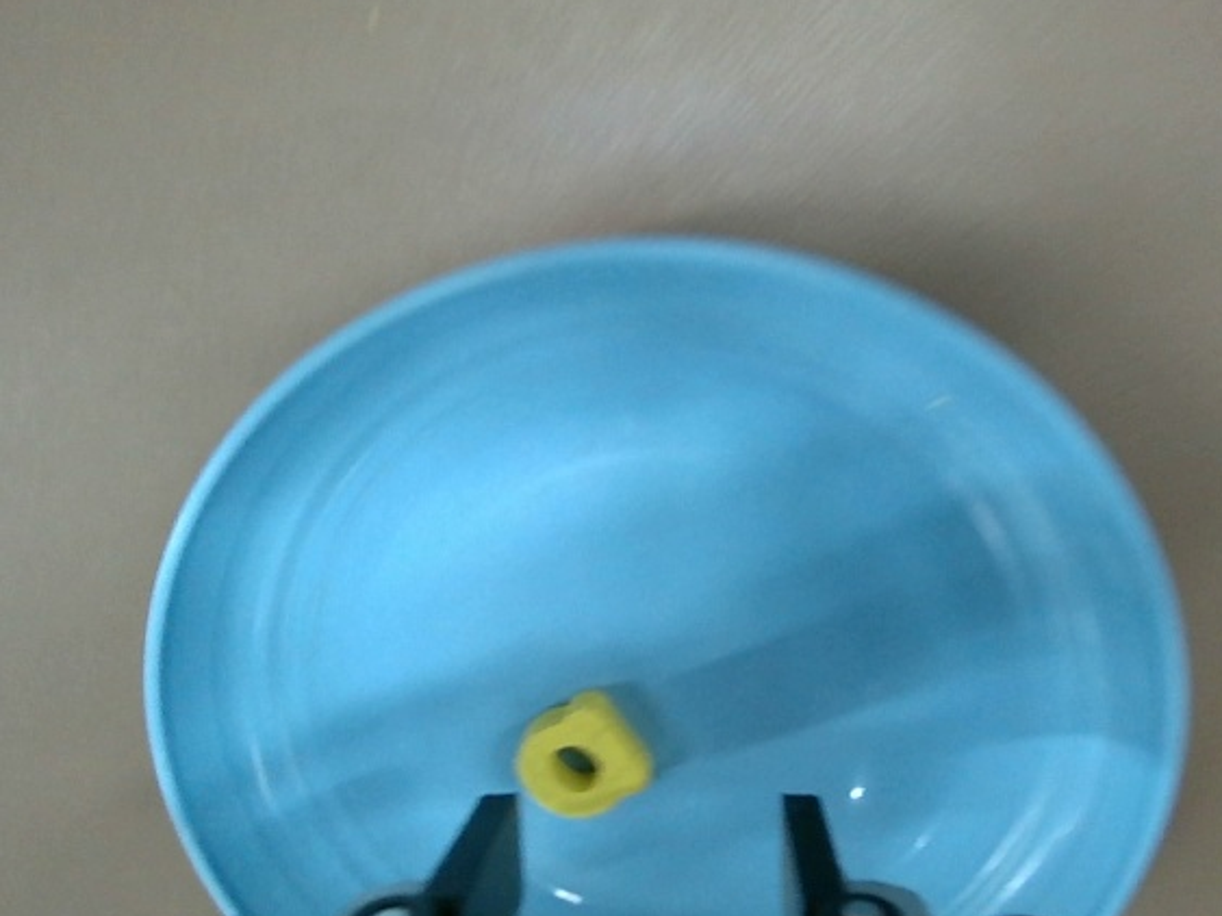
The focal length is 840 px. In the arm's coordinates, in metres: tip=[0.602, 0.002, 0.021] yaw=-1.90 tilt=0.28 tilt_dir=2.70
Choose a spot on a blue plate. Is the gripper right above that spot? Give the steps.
Blue plate: pixel (721, 482)
Where the gripper would land: (655, 781)
Gap right in the image ≈ 0.016 m
Gap up in the image ≈ 0.066 m
Image right, in the arm's axes = (cos(yaw), sin(yaw)) = (cos(-1.90), sin(-1.90)) = (-0.323, -0.946)
Image up, in the arm's axes = (-sin(yaw), cos(yaw)) = (0.946, -0.323)
Move = gap right * image right + gap up * image up = 0.016 * (-0.323, -0.946) + 0.066 * (0.946, -0.323) = (0.057, -0.036) m
Target = tip + move = (0.602, 0.002) + (0.057, -0.036) = (0.659, -0.034) m
Distance to move = sqrt(0.057^2 + (-0.036)^2) = 0.067 m
Lined up (within 0.02 m)? 0.067 >= 0.02, so no
